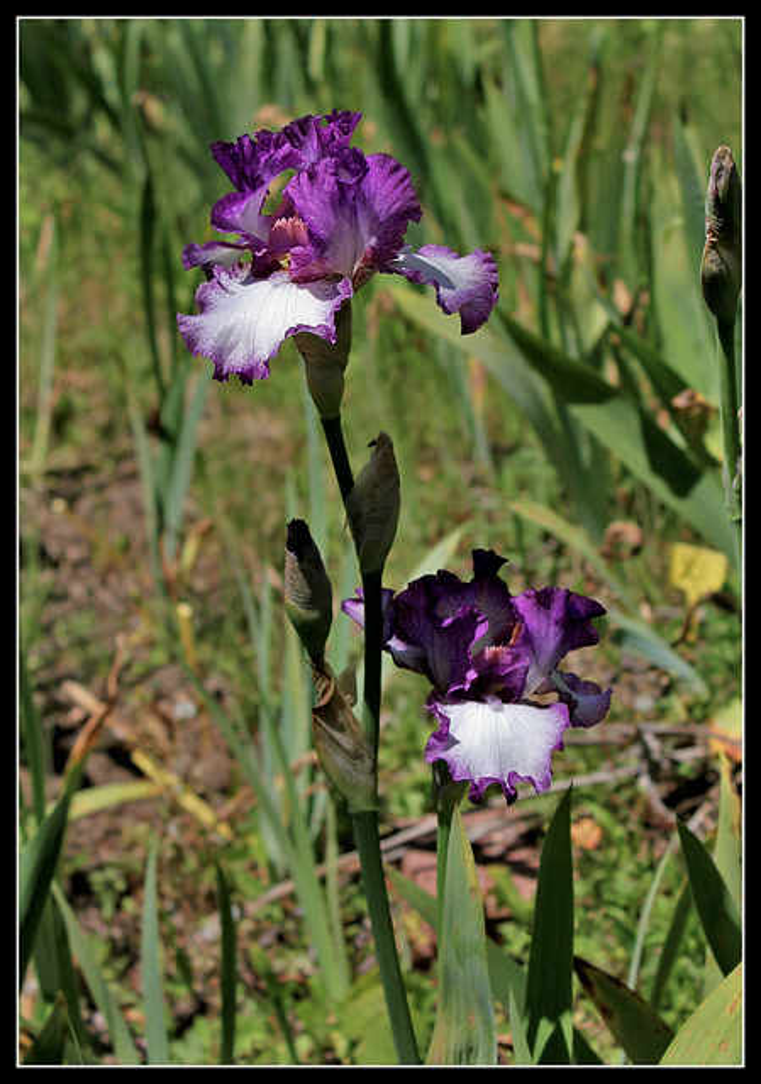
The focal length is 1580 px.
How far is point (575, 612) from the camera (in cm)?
67.6
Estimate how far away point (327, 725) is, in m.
0.663
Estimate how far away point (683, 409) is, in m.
1.080
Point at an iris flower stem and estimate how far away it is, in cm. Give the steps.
Pixel: (372, 817)
Endpoints: (336, 420), (402, 1061)
Size in pixels = sqrt((402 - 336)^2 + (1061 - 420)^2) = 644 px
Physical size ≈ 27.9 cm
Depth = focal length * physical size / size in pixels = 1580 * 27.9 / 644 = 68.5 cm
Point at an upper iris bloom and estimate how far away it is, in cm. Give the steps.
Pixel: (311, 244)
Endpoints: (178, 319), (419, 214)
Size in pixels = sqrt((419 - 178)^2 + (319 - 214)^2) = 263 px
Physical size ≈ 10.7 cm
Depth = focal length * physical size / size in pixels = 1580 * 10.7 / 263 = 64.3 cm
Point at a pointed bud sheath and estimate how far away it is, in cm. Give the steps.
Pixel: (722, 237)
Endpoints: (722, 320), (724, 148)
Size in pixels = sqrt((724 - 722)^2 + (320 - 148)^2) = 172 px
Physical size ≈ 7.7 cm
Depth = focal length * physical size / size in pixels = 1580 * 7.7 / 172 = 70.7 cm
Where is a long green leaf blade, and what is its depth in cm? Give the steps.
Pixel: (551, 945)
Endpoints: (548, 1061), (568, 790)
Size in pixels = sqrt((568 - 548)^2 + (1061 - 790)^2) = 272 px
Physical size ≈ 12.6 cm
Depth = focal length * physical size / size in pixels = 1580 * 12.6 / 272 = 73.2 cm
